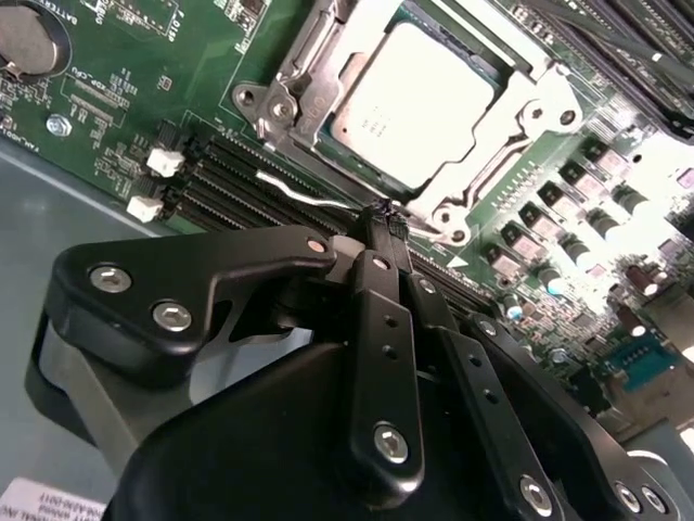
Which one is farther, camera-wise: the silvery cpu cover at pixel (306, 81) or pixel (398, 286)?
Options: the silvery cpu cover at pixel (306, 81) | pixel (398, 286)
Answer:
the silvery cpu cover at pixel (306, 81)
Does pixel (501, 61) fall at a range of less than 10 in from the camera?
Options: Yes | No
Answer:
Yes
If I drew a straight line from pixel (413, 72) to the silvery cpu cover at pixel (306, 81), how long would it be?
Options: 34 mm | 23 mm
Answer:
34 mm
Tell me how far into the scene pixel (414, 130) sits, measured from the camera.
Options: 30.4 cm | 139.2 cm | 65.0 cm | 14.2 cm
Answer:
14.2 cm
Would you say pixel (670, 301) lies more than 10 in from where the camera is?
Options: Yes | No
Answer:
No
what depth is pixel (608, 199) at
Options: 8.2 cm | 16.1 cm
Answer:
16.1 cm
